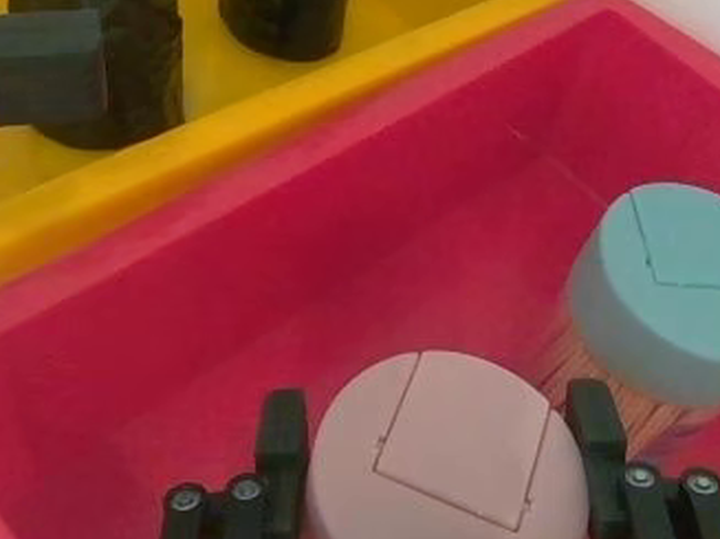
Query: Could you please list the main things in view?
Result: Two lidded containers, two bins, black objects, gripper fingers
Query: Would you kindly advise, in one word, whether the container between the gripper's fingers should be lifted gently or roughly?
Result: Gently
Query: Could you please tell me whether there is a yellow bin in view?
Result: Yes, there is a yellow bin in view.
Query: Determine the distance from the red bin seen at [25, 430] to the pink-lidded jar seen at [441, 471]. Round it.
Result: ~10cm
Query: Which of the two, the pink-lidded jar seen at [441, 471] or the spot at [419, 104], is further from the camera?
Result: the spot at [419, 104]
Query: camera to the spot at [525, 441] distance pls
Round it.
Result: ~14cm
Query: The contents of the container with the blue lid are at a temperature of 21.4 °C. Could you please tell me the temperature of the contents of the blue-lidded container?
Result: 21.4 °C
Query: What distance is the spot at [148, 188] from the camera at? Round it.
Result: ~19cm
